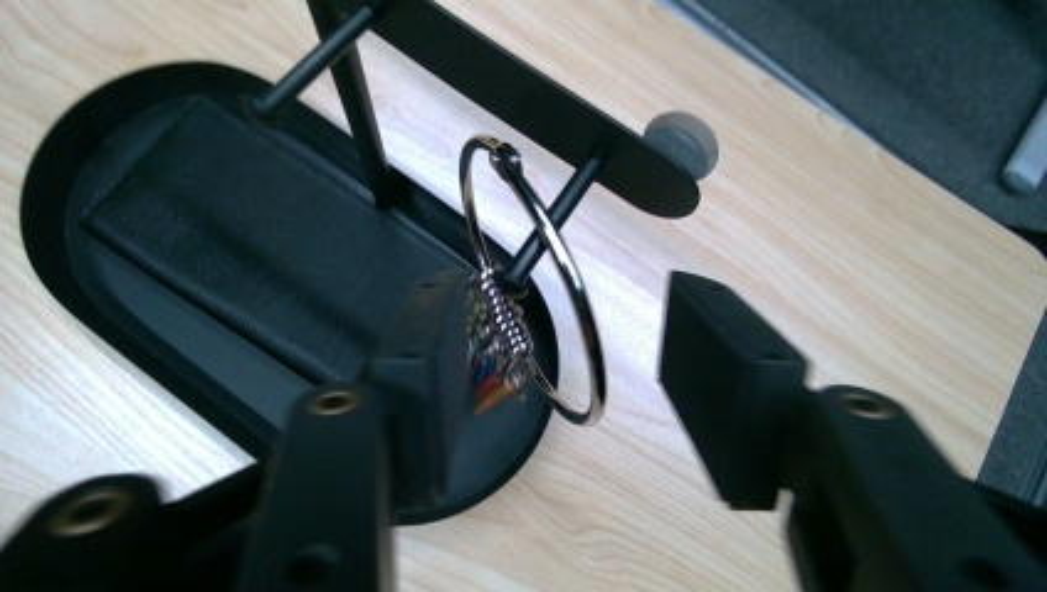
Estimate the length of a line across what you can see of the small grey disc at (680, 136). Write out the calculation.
True size ≈ 4.7 cm
Edge pixels: (655, 118), (715, 162)
Apparent size = √((715 − 655)² + (162 − 118)²) = 74 px
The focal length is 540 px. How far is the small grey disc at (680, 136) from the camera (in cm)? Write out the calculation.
Distance = focal length × true size ÷ apparent size = 540 × 4.7 ÷ 74 = 34.3 cm
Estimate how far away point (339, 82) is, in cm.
19.8
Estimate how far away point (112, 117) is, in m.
0.295
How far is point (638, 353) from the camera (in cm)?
30.7
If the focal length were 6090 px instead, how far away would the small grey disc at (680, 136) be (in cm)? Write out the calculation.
Distance = focal length × true size ÷ apparent size = 6090 × 4.7 ÷ 74 = 386.8 cm
